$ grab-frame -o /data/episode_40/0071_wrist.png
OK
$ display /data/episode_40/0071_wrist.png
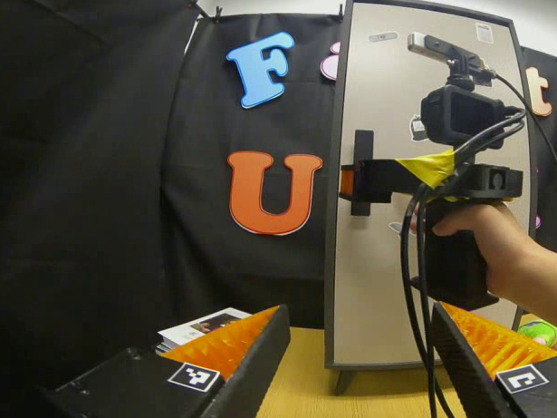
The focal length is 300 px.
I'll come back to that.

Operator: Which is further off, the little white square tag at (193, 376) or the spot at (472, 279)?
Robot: The spot at (472, 279)
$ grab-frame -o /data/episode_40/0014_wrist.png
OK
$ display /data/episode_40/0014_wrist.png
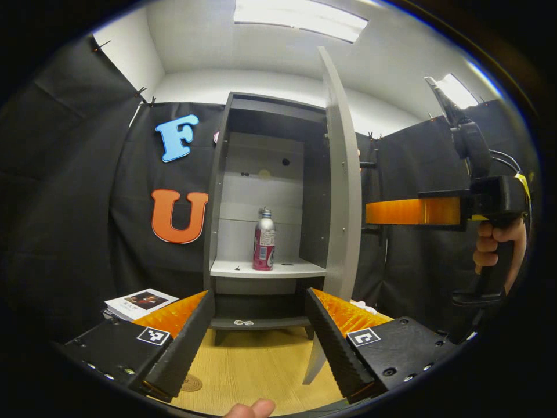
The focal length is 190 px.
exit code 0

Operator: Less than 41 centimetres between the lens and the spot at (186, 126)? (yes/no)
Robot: No
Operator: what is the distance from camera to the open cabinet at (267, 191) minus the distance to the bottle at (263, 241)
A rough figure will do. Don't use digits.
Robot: Twenty-six centimetres
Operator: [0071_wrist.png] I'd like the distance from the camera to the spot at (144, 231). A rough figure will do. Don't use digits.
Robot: Eighty-eight centimetres
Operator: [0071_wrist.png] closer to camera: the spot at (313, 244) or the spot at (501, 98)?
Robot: The spot at (501, 98)
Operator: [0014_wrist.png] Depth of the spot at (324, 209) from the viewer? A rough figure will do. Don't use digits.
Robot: Fifty-eight centimetres
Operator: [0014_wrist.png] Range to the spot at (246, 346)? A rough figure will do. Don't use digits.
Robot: Forty-six centimetres
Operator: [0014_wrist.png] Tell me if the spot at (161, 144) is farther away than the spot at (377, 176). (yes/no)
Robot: No
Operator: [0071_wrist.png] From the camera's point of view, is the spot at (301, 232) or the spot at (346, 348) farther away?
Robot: The spot at (301, 232)
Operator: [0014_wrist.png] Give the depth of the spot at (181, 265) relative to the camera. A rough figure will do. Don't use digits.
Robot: Seventy-five centimetres
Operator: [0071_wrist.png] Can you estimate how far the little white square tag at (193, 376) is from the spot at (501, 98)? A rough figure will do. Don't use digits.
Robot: Fifty-seven centimetres
